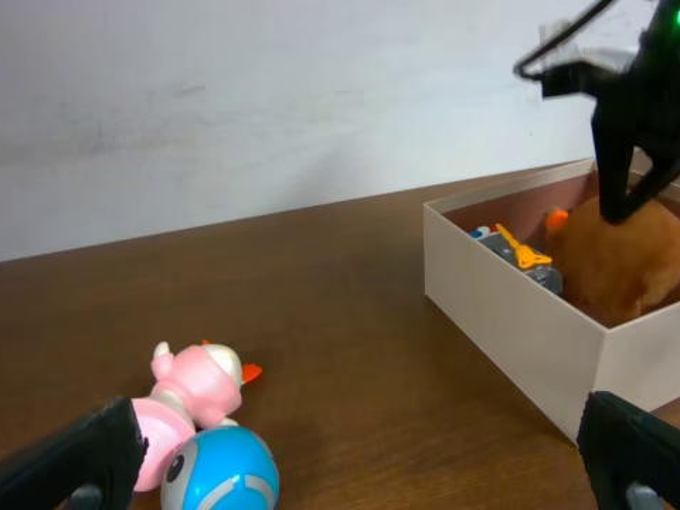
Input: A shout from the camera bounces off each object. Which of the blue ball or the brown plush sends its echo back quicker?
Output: The blue ball
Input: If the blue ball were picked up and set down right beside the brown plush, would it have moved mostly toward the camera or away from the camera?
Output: Away from the camera
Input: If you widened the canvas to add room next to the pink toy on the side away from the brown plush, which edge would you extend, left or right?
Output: Left
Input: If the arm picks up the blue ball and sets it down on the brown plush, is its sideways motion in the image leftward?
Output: No
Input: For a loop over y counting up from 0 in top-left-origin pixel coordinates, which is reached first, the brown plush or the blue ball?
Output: The brown plush
